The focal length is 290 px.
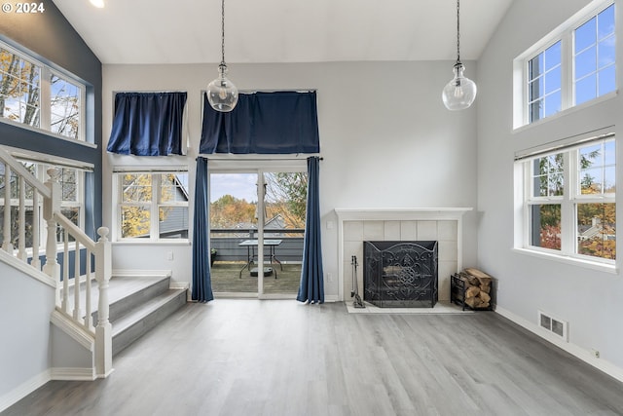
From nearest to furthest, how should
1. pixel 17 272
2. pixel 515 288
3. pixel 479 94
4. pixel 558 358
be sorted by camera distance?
pixel 17 272
pixel 558 358
pixel 515 288
pixel 479 94

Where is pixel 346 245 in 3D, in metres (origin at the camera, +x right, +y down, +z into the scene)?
(0.53, 0.57, 4.55)

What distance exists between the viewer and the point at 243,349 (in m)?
3.02

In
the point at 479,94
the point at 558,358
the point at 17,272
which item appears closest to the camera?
the point at 17,272

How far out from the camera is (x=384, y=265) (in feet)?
14.5

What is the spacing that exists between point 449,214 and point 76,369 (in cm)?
472

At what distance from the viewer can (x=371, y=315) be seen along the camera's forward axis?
399cm

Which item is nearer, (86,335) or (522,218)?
(86,335)

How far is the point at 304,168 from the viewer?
15.3 ft

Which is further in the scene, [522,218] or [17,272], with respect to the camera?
[522,218]

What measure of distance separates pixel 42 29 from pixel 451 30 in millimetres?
5332

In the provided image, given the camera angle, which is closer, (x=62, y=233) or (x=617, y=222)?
(x=617, y=222)

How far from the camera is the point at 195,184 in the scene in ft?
15.0

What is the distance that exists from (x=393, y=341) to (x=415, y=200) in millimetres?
2206

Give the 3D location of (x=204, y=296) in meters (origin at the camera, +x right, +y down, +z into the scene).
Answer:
(-1.62, 1.35, 4.48)

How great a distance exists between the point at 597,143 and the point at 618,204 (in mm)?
599

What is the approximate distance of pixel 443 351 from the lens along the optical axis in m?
2.96

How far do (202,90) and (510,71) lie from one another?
14.3ft

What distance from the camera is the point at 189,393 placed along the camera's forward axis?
89.8 inches

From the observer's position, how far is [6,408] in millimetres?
2086

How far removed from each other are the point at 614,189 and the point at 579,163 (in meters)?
0.47

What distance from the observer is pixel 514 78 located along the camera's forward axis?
3781 millimetres

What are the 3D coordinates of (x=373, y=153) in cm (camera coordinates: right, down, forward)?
(96, -85, 458)
